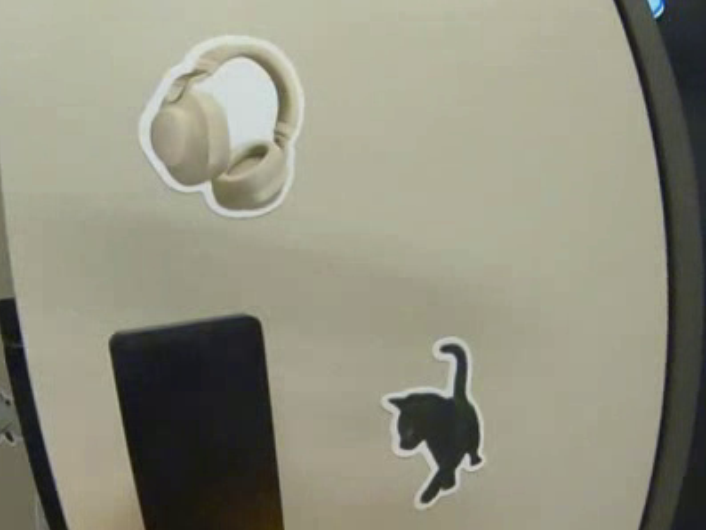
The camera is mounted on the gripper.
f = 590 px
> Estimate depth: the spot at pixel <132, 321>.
13 centimetres
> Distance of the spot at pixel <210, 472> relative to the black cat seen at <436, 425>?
6 centimetres
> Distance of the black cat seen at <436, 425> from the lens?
15 centimetres
